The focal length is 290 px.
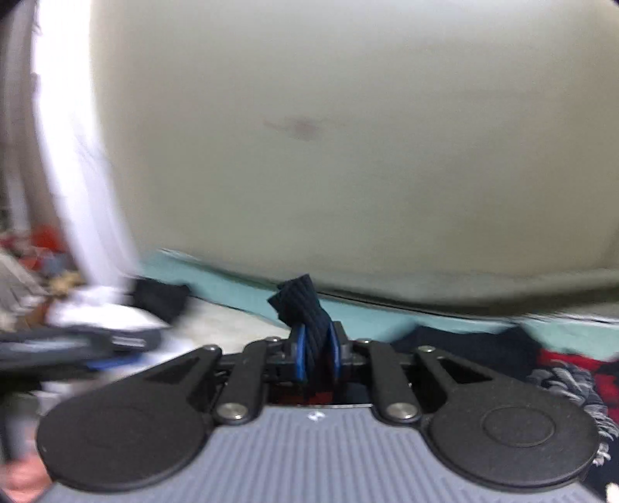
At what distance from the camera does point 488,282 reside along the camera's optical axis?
0.919ft

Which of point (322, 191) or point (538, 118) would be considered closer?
point (538, 118)

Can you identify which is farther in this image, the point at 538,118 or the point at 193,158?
the point at 193,158

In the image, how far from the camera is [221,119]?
355mm

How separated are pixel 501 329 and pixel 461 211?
13.3cm

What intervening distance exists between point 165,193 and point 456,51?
0.52m

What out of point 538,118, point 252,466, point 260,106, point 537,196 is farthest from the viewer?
point 260,106

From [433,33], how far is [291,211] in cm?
28.0

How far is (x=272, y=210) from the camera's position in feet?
1.29

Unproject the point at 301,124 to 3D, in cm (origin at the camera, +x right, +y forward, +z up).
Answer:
(-2.1, 31.3, 15.9)

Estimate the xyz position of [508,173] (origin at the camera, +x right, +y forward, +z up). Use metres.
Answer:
(0.192, 0.238, 0.087)

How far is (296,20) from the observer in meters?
0.24

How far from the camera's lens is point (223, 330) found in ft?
1.12

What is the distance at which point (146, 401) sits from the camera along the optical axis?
0.05 m

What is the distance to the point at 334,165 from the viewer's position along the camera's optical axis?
32.2 cm

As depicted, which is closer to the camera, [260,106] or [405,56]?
[405,56]

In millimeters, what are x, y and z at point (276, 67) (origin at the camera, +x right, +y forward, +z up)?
(-51, 286, 229)

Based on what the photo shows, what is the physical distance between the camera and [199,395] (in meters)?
0.07

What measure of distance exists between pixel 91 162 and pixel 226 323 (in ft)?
1.89

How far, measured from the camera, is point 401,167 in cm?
28.9

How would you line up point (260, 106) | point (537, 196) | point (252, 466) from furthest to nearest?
point (260, 106) > point (537, 196) > point (252, 466)

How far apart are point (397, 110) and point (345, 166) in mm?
89

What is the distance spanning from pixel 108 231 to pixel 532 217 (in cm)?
84.3
